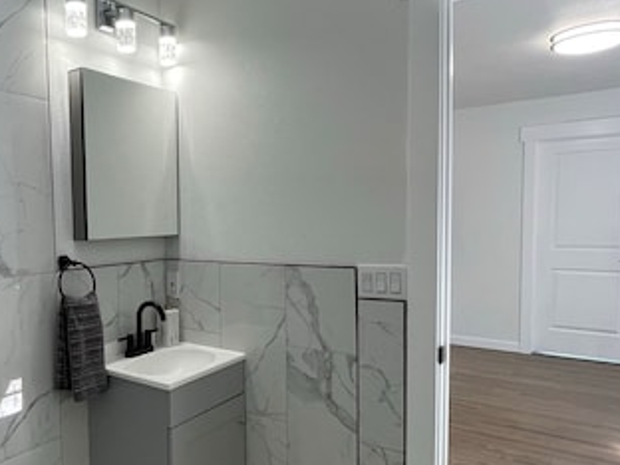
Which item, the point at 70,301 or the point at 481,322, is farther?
the point at 481,322

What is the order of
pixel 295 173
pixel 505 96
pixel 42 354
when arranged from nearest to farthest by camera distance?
1. pixel 42 354
2. pixel 295 173
3. pixel 505 96

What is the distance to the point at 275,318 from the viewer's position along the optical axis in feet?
6.87

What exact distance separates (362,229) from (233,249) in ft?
1.85

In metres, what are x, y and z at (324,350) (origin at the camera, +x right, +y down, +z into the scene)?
(0.03, 0.45, 2.00)

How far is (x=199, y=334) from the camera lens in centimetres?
223

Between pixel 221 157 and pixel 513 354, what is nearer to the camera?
pixel 221 157

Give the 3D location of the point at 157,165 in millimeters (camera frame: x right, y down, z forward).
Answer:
(-672, -289, 2149)

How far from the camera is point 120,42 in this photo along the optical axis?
6.57 feet

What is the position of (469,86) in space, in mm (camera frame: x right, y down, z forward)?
(1298, -1258, 4949)

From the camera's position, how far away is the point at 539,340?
5.80 metres

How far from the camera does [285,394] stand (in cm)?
207

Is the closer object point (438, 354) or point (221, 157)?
point (438, 354)

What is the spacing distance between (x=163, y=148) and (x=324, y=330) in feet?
3.39

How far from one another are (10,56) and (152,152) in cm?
67

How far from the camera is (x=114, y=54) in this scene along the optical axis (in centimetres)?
203

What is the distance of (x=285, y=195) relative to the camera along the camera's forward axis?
6.81ft

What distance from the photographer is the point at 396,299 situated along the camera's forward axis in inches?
74.1

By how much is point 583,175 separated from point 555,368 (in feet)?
6.01

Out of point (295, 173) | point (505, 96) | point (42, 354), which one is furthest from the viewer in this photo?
point (505, 96)

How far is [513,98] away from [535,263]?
1639 millimetres

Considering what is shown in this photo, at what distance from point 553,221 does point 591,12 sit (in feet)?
9.16

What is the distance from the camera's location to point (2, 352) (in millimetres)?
1569
